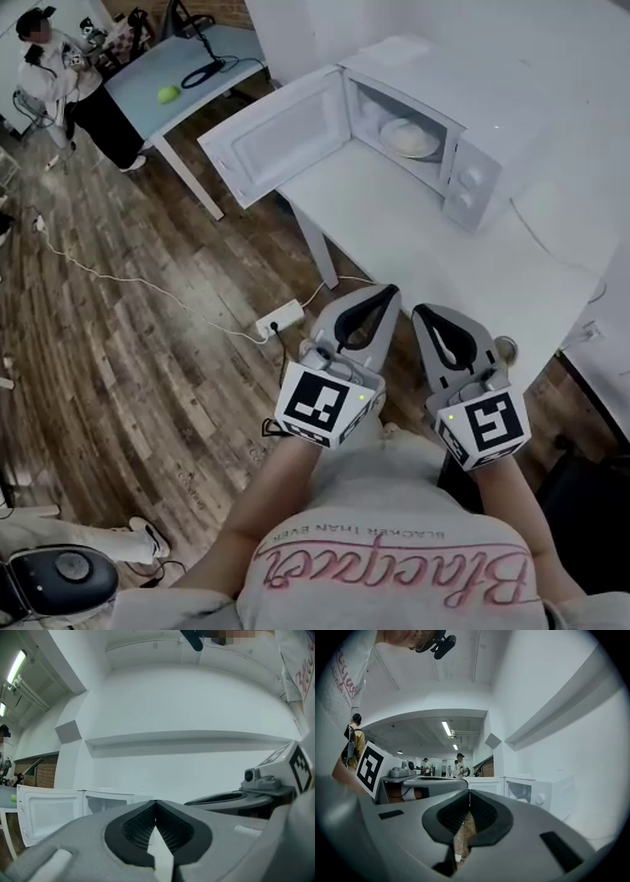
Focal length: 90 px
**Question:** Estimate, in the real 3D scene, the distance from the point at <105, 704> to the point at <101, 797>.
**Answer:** I'd say 1059 mm.

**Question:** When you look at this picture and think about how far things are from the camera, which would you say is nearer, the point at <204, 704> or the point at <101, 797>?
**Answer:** The point at <101, 797>, by the look of it.

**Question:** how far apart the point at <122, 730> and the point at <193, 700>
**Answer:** About 799 mm apart.

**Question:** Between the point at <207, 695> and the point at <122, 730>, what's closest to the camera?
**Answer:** The point at <122, 730> is the nearer one.

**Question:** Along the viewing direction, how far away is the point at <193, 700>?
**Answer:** I'd say 840 mm.

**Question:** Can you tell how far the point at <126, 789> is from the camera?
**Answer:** It's about 756 mm away.

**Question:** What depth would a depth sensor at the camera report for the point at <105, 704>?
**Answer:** 914 mm.

